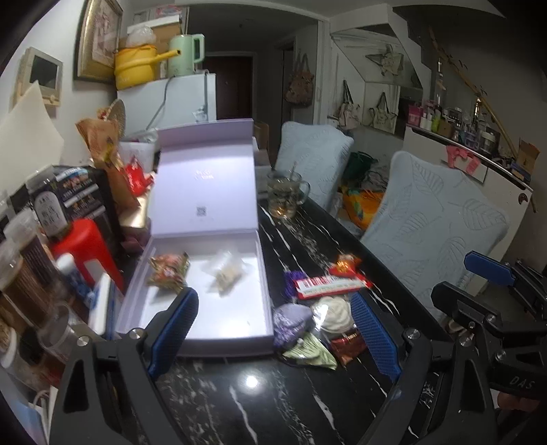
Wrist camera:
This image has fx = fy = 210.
| pixel of the green packet | (309, 353) |
| red-and-white bar in view | Yep. |
| real distance the surface at (166, 110) to the colourful snack packet near (168, 270) | 880 mm. |
| the surface at (235, 205)–the open lilac box near (202, 329) distance | 241 mm. |
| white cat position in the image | Not in view. |
